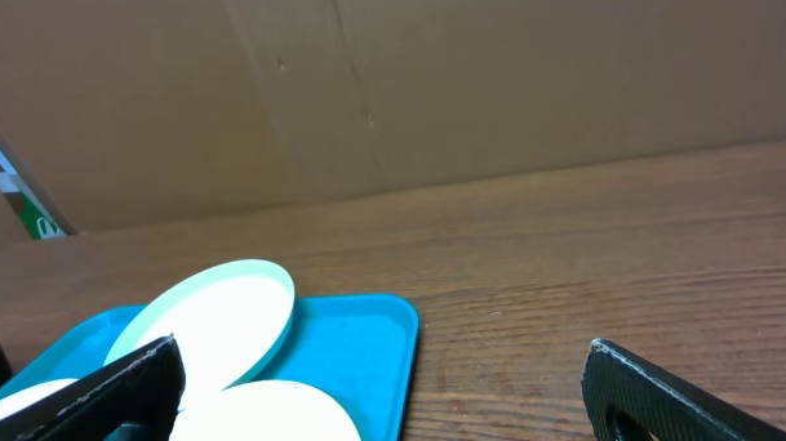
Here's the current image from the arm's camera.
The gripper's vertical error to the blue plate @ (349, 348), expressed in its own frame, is 19.3 centimetres down.
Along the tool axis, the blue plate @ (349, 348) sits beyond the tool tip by 20.9 centimetres.
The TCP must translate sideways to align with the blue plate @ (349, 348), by 2.9 centimetres to the left.
